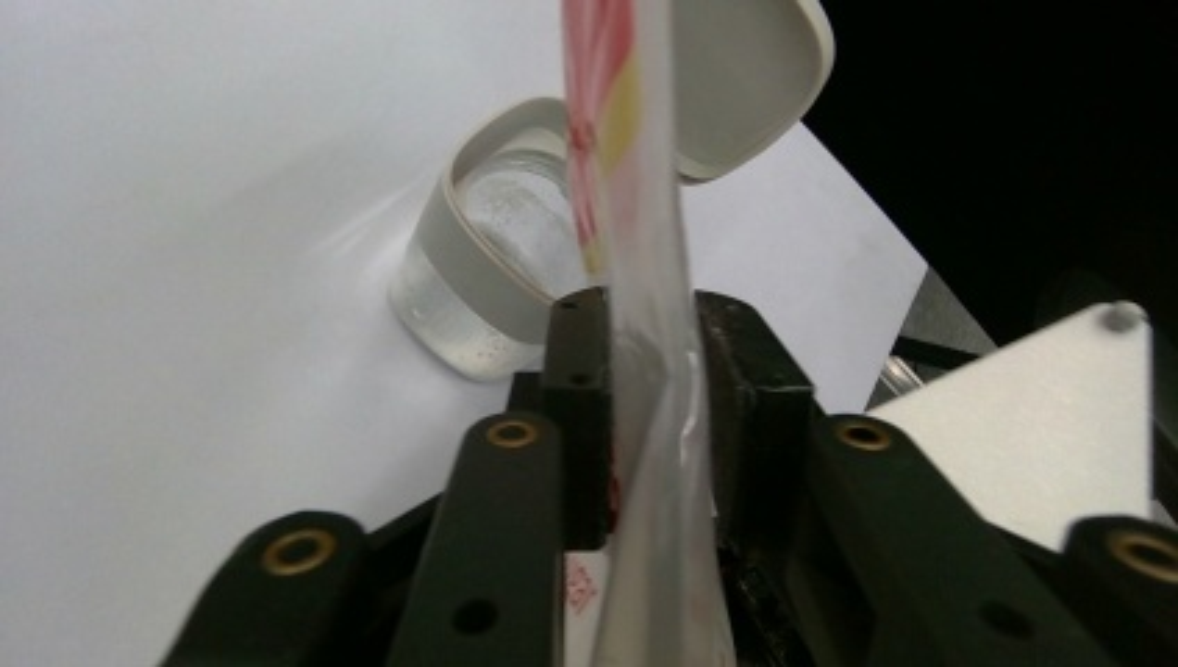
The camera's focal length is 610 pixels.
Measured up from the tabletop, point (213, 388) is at 0 millimeters.
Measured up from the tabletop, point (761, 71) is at 153 millimeters.
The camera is 268 millimeters above the tabletop.
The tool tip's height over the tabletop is 176 millimeters.
